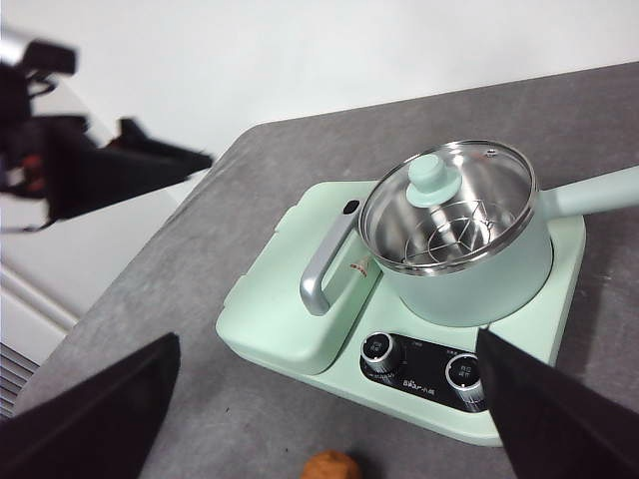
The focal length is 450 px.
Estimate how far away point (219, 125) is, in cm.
119.5
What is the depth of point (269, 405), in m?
0.52
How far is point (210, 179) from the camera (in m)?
1.04
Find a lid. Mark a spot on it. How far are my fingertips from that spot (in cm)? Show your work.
Where the fingertips would meet: at (331, 346), depth ≈ 12.3 cm
Lid: at (455, 204), depth ≈ 39.4 cm
Ahead = object depth − fingertip depth = 39.4 − 12.3 = 27.1 cm
Right of the fingertips ≈ 11.1 cm
Down from the fingertips ≈ -5.9 cm
Total distance = √(ahead² + right² + down²) = √(27.1² + 11.1² + (-5.9)²) = 29.9 cm
